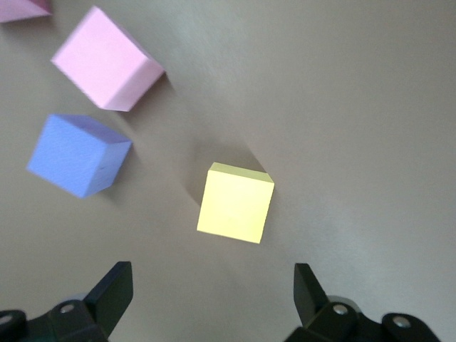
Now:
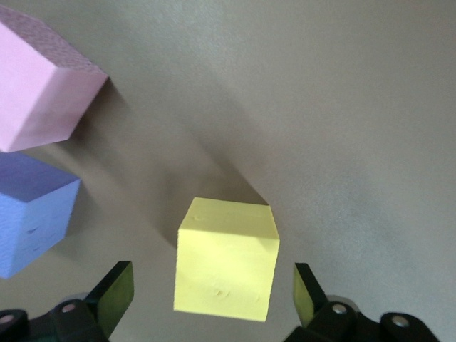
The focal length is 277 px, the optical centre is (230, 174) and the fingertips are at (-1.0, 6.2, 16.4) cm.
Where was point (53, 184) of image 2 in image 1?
[118, 140]
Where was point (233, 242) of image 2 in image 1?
[243, 182]
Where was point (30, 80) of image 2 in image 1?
[128, 64]
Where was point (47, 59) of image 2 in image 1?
[141, 52]
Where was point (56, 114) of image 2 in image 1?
[133, 89]
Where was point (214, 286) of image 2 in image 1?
[226, 214]
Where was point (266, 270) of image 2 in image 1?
[263, 205]
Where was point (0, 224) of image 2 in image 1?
[86, 157]
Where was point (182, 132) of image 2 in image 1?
[211, 114]
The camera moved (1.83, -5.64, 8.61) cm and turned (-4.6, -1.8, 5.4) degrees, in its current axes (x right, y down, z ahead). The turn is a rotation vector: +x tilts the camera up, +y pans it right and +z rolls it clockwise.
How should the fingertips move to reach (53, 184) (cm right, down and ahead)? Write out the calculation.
Same point in image 1: (118, 140)
Lens distortion: small
Corrected for the turn = (118, 140) rotated by (4.6, 1.8, -5.4) degrees = (123, 128)
Disparity in x = 123 − 53 = 70 px
Pixels from centre = 123 − 230 = -107 px
Depth = (focal length × move right − pixels from centre × move ahead) ÷ disparity = (277 × 1.83 − (-107) × 8.61) ÷ 70 = (506.91 − (-921.27)) ÷ 70 = 1428.18 ÷ 70 = 20.4 cm
Right of the camera = (x − centre x) × depth ÷ focal length = (53 − 230) × 20.4 ÷ 277 = -13.0 cm
Down from the camera = (y − centre y) × depth ÷ focal length = (184 − 174) × 20.4 ÷ 277 = 0.7 cm
Offset = (right, down, depth) − fingertips = (-13.0, 0.7, 20.4) − (-1.0, 6.2, 16.4) = (-12.0, -5.5, 4.0) cm
Would the fingertips close on that exact spot? no
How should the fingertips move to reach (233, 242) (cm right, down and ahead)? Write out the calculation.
Same point in image 1: (243, 182)
Lens distortion: small
Corrected for the turn = (243, 182) rotated by (4.6, 1.8, -5.4) degrees = (251, 158)
Disparity in y = 158 − 242 = -84 px
Pixels from centre = 158 − 174 = -16 px
Depth = (focal length × move down − pixels from centre × move ahead) ÷ disparity = (277 × (-5.64) − (-16) × 8.61) ÷ (-84) = (-1562.28 − (-137.76)) ÷ (-84) = -1424.52 ÷ (-84) = 17.0 cm
Right of the camera = (x − centre x) × depth ÷ focal length = (233 − 230) × 17.0 ÷ 277 = 0.2 cm
Down from the camera = (y − centre y) × depth ÷ focal length = (242 − 174) × 17.0 ÷ 277 = 4.2 cm
Offset = (right, down, depth) − fingertips = (0.2, 4.2, 17.0) − (-1.0, 6.2, 16.4) = (1.2, -2.0, 0.6) cm
Would the fingertips close on that exact spot? no
